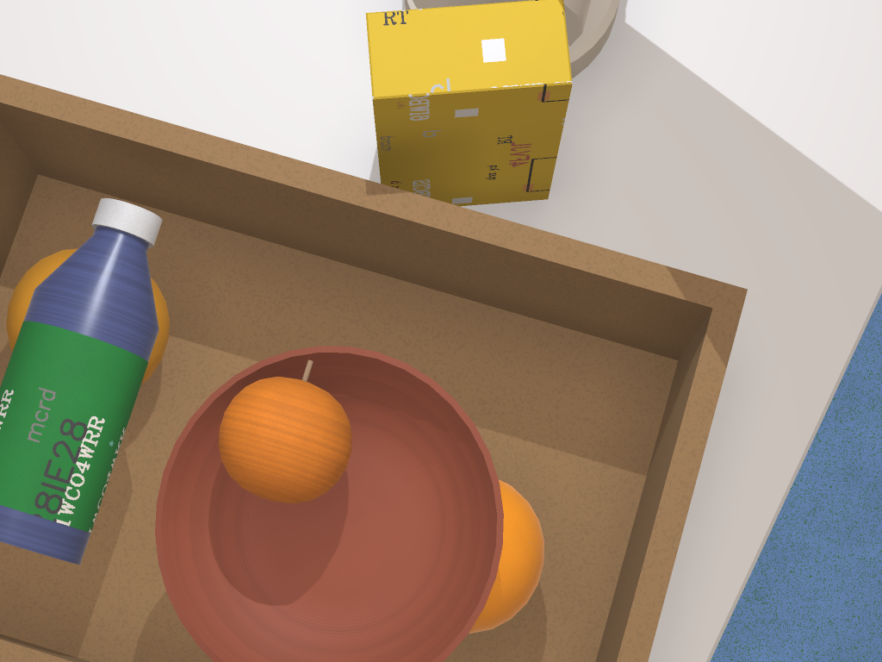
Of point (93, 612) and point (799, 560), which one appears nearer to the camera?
point (93, 612)

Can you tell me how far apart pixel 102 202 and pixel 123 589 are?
20.6 cm

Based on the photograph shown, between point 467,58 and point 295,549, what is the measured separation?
0.790ft

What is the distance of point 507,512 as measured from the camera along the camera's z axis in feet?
2.709

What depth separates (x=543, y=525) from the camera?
89.8 centimetres

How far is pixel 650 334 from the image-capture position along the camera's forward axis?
881mm

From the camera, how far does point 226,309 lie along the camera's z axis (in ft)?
3.027

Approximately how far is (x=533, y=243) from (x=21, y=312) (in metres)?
0.251

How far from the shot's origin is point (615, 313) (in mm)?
863

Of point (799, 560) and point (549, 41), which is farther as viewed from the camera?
point (799, 560)

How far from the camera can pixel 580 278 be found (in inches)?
32.35

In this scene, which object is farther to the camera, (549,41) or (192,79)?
(192,79)

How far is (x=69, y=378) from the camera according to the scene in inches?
30.60

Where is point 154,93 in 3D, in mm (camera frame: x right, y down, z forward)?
(-155, -129, 952)

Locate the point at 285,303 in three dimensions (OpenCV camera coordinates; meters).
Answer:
(-0.082, -0.014, 0.923)

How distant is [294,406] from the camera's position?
77.1 cm

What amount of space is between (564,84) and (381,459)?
0.193m

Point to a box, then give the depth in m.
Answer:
(470, 99), 0.780 m
